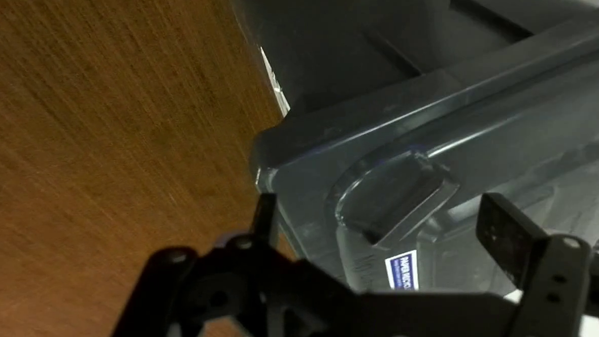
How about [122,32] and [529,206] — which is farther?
[122,32]

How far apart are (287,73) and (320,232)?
0.221 meters

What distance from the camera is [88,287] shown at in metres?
1.393

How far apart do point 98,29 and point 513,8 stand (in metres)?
0.831

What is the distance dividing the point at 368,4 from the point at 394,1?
37mm

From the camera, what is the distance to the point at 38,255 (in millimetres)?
1199

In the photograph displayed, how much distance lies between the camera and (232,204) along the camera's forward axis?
1.379 metres

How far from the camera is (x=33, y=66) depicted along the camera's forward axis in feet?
2.792

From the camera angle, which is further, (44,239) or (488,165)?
(44,239)

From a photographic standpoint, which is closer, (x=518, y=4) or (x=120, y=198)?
(x=518, y=4)

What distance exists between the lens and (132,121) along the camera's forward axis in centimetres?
102.1

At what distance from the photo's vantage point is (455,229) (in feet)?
1.186

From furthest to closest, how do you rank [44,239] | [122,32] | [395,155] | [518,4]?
[44,239] → [122,32] → [518,4] → [395,155]

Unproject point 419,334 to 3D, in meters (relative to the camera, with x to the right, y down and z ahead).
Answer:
(0.025, 0.034, 0.077)

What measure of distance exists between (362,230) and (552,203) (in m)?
0.210

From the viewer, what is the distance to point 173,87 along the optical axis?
1.001 meters

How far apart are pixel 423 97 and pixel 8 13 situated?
875 millimetres

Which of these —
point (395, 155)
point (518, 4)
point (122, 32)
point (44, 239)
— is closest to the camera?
point (395, 155)

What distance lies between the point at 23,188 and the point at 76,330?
794mm

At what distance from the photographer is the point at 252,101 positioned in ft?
3.644

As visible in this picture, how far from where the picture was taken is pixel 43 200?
107.9 cm

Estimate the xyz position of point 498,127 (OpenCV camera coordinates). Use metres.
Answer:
(0.174, -0.036, 0.323)

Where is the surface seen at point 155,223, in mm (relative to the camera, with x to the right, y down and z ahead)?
(-497, 191, 1300)
